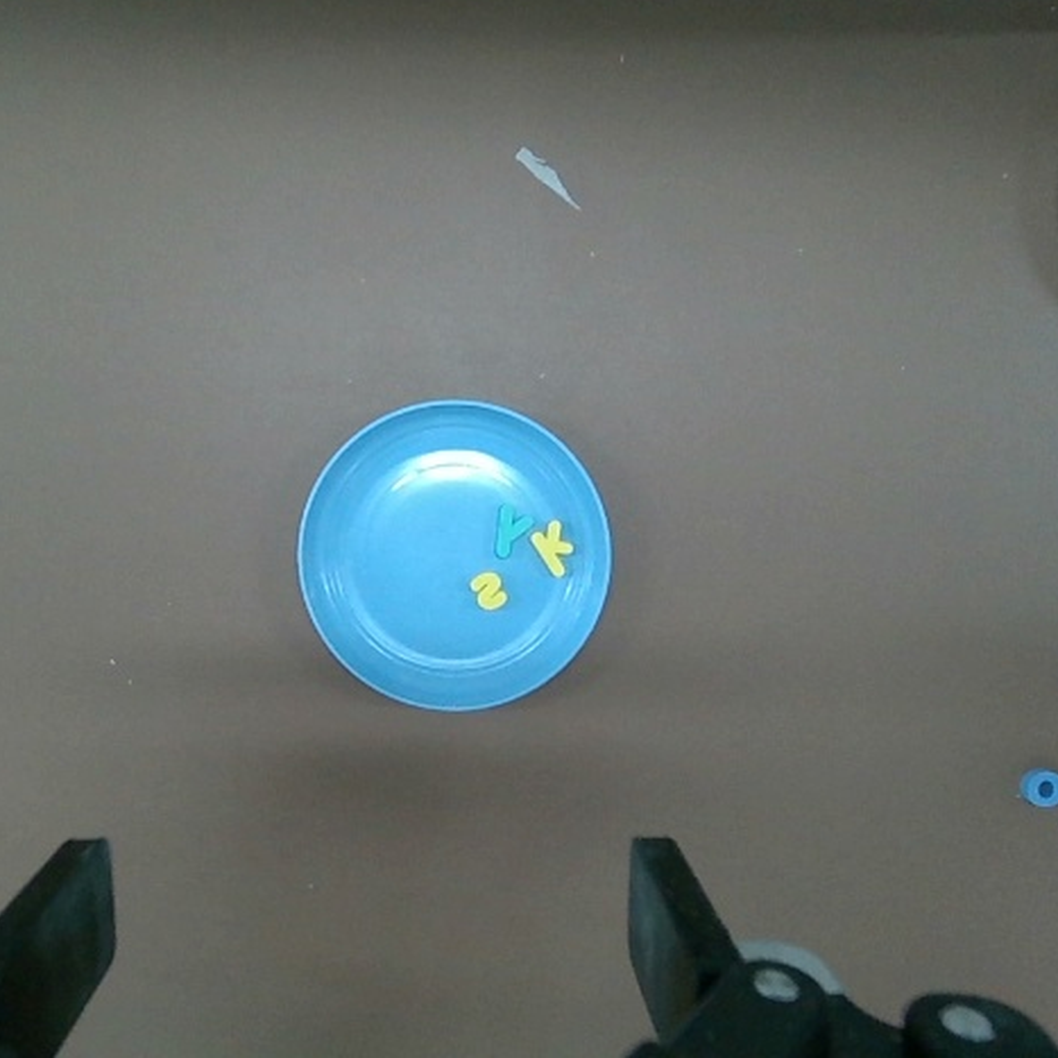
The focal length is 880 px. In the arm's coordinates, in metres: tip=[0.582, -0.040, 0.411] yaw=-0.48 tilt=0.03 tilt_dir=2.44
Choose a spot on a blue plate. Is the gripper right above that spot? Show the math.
Blue plate: at (454, 558)
Spot straight below the gripper: (433, 568)
Gap right in the picture ~ 0.013 m
Gap up in the picture ~ 0.007 m
Picture right, in the arm's axes = (cos(yaw), sin(yaw)) = (cos(-0.48), sin(-0.48)) = (0.887, -0.462)
Picture up, in the arm's axes = (-sin(yaw), cos(yaw)) = (0.462, 0.887)
Move = gap right * picture right + gap up * picture up = 0.013 * (0.887, -0.462) + 0.007 * (0.462, 0.887) = (0.015, 0.000) m
New position = tip + move = (0.582, -0.040) + (0.015, 0.000) = (0.597, -0.040) m
Length of the move = sqrt(0.015**2 + 0.000**2) = 0.015 m
Lined up (within 0.02 m)? 0.015 < 0.02, so yes
